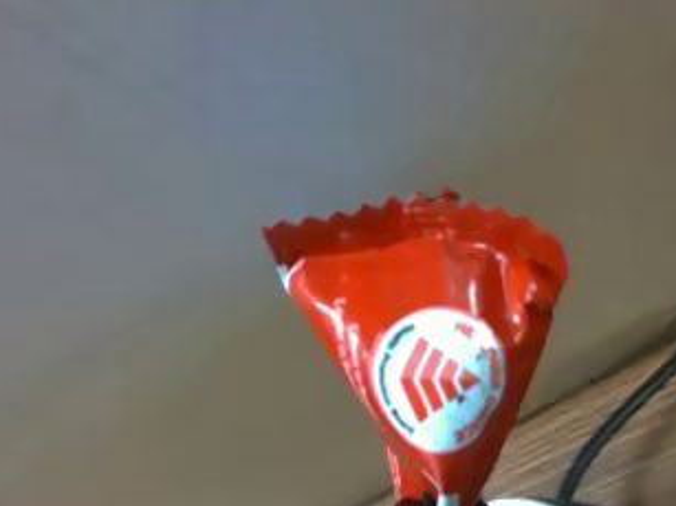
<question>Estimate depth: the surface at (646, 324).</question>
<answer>22.7 cm</answer>
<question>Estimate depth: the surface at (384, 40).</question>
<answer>13.9 cm</answer>
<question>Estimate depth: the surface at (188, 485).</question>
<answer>28.1 cm</answer>
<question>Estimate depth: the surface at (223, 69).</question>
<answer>14.2 cm</answer>
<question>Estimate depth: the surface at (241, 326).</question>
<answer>20.6 cm</answer>
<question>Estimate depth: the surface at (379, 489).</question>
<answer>30.5 cm</answer>
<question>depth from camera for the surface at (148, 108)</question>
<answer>14.8 cm</answer>
